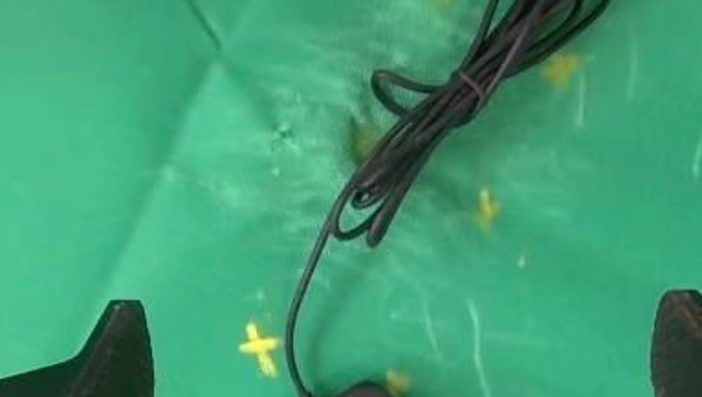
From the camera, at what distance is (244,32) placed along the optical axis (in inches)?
10.43

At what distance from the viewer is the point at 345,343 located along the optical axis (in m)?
0.298

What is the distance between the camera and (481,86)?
0.274 metres

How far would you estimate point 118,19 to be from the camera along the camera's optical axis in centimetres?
25.5

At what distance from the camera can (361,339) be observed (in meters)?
0.299

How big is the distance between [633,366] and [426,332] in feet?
0.314

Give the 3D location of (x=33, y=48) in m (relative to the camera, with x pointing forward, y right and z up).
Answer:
(0.251, -0.098, 0.046)

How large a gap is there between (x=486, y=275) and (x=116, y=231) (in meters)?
0.137

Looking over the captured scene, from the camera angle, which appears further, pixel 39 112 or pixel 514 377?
pixel 514 377

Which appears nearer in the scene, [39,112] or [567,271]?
[39,112]

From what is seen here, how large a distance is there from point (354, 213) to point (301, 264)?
2.6 centimetres

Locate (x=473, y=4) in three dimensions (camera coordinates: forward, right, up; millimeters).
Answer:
(281, 42, 66)

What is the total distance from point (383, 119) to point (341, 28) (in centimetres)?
3.4

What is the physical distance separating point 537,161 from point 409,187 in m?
0.051

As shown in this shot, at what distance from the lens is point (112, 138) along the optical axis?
262 mm

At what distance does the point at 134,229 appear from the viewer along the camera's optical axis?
270 millimetres

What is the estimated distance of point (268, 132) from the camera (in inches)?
10.78

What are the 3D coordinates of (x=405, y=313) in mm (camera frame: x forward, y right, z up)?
(301, 21, -44)

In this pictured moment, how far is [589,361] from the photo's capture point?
1.067 feet

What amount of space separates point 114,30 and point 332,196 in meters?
0.090
